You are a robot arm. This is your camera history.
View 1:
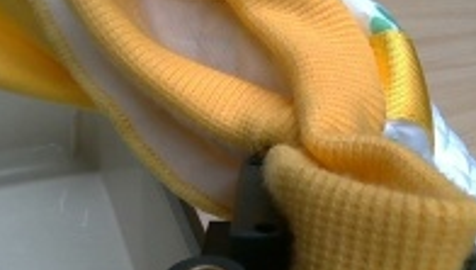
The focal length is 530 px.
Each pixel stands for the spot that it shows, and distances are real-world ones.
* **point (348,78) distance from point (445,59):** 43.2 cm
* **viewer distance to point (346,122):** 9.2 cm
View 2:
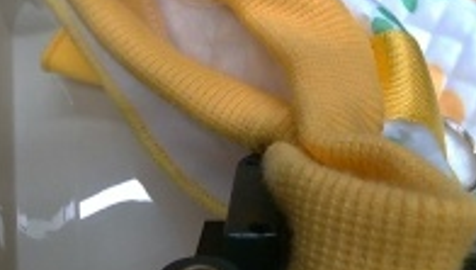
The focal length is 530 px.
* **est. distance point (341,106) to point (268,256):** 3.1 cm
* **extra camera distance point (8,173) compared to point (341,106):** 9.4 cm
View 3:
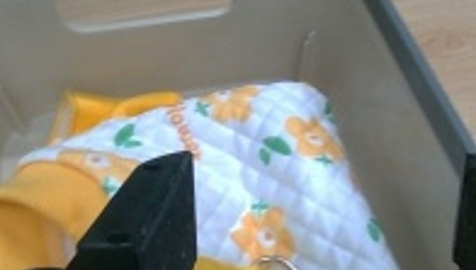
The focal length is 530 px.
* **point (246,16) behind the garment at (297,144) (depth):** 4.5 cm
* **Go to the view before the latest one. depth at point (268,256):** 7.9 cm
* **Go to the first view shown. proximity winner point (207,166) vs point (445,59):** point (207,166)
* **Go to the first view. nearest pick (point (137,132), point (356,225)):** point (356,225)
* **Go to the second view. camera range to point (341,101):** 9.3 cm
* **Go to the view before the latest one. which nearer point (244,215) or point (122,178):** point (244,215)
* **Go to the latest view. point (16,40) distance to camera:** 25.1 cm
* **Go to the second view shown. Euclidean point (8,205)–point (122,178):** 3.8 cm
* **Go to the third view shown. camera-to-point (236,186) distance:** 23.3 cm
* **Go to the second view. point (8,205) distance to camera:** 18.2 cm
